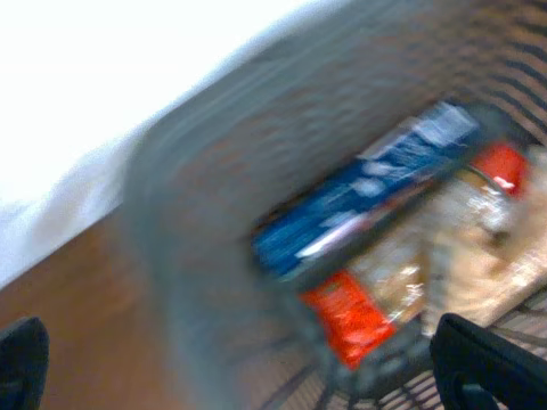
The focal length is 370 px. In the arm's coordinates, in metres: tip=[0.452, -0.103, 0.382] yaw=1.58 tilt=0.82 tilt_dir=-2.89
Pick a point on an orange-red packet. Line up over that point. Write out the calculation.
Orange-red packet: pixel (358, 328)
Where the gripper would land: (328, 335)
Offset right in the picture: about 0.033 m
Offset up in the picture: about 0.008 m
Picture right, in the arm's axes = (cos(yaw), sin(yaw)) = (cos(1.58), sin(1.58)) = (-0.009, 1.000)
Picture up, in the arm's axes = (-sin(yaw), cos(yaw)) = (-1.000, -0.009)
Move = offset right * picture right + offset up * picture up = 0.033 * (-0.009, 1.000) + 0.008 * (-1.000, -0.009) = (-0.008, 0.033) m
New position = tip + move = (0.452, -0.103) + (-0.008, 0.033) = (0.444, -0.070) m
Distance to move = sqrt((-0.008)^2 + 0.033^2) = 0.034 m
Lined up before the move (within 0.02 m)? 0.034 >= 0.02, so no
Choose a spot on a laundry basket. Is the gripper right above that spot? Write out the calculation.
Laundry basket: pixel (517, 56)
Where the gripper would land: (328, 335)
Offset right in the picture: about 0.217 m
Offset up in the picture: about 0.279 m
Picture right, in the arm's axes = (cos(yaw), sin(yaw)) = (cos(1.58), sin(1.58)) = (-0.009, 1.000)
Picture up, in the arm's axes = (-sin(yaw), cos(yaw)) = (-1.000, -0.009)
Move = offset right * picture right + offset up * picture up = 0.217 * (-0.009, 1.000) + 0.279 * (-1.000, -0.009) = (-0.281, 0.214) m
New position = tip + move = (0.452, -0.103) + (-0.281, 0.214) = (0.171, 0.111) m
Distance to move = sqrt((-0.281)^2 + 0.214^2) = 0.353 m
Lined up (within 0.02 m)? 0.353 >= 0.02, so no
